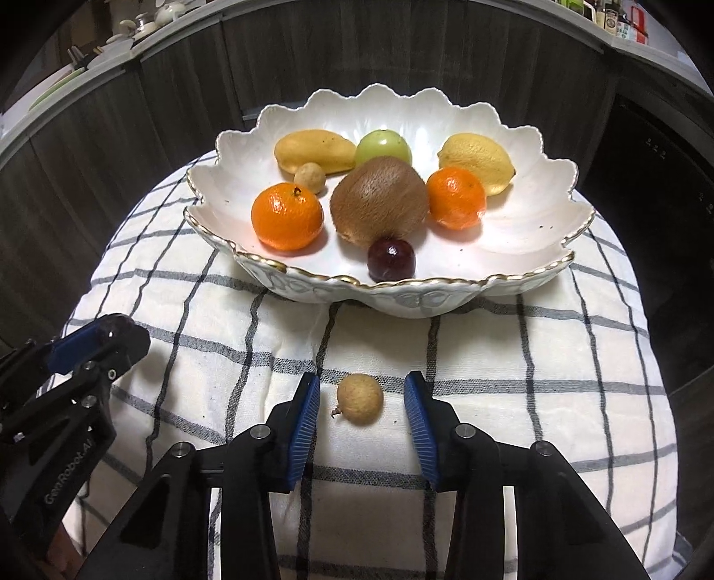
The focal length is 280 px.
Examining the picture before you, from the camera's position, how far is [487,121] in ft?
0.690

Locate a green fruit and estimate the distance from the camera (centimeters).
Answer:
[384, 143], 19.1 centimeters

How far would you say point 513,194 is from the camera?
0.196m

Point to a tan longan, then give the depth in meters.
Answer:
(359,399), 0.120 meters

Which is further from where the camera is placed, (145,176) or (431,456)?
(145,176)

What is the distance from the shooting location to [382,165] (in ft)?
0.491

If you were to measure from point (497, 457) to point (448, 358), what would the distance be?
8.4 centimetres

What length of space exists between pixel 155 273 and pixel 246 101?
691mm

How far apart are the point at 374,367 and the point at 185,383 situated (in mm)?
115

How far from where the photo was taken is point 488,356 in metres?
0.145

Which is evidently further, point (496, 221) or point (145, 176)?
point (145, 176)

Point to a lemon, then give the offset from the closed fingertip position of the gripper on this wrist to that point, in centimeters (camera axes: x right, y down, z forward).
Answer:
(478, 160), offset (8.5, -14.5, 4.1)

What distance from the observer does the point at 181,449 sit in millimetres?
63

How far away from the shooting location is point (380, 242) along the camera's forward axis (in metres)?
0.153

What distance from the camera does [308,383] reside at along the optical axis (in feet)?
0.372

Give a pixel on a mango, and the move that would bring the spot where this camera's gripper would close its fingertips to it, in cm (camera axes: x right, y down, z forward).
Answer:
(312, 149), offset (-4.3, -17.1, 7.7)

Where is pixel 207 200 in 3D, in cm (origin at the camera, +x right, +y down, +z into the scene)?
(-9.9, -6.9, 14.8)

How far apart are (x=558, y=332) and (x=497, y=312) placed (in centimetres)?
4.8

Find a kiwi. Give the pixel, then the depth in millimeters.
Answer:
(379,200), 146 millimeters

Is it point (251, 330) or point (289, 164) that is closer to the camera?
point (251, 330)

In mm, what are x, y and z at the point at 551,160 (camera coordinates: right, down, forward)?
(154, -118, 160)

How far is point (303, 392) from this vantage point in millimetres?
105

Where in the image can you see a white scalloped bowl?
(526,250)
